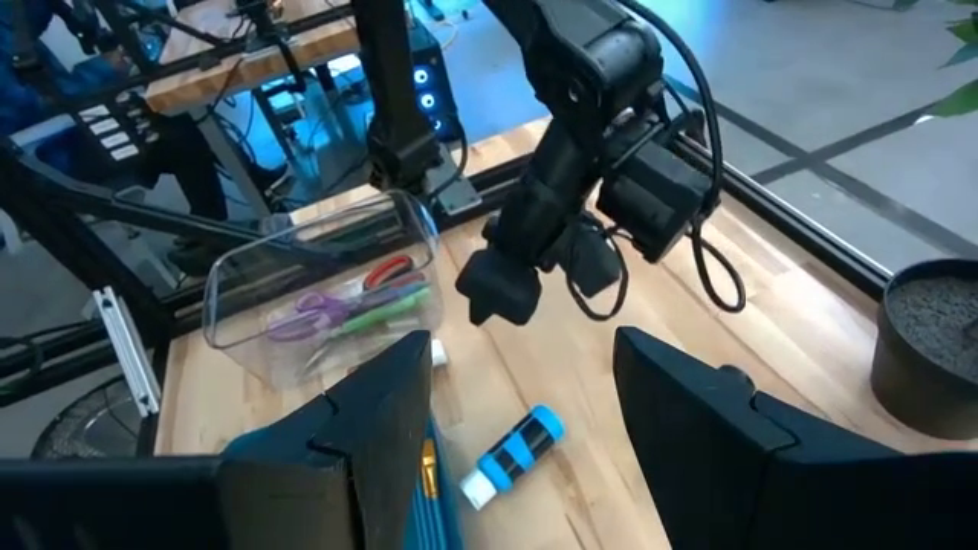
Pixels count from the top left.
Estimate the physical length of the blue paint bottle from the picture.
9.8 cm

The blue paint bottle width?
3.2 cm

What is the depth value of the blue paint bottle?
40.9 cm

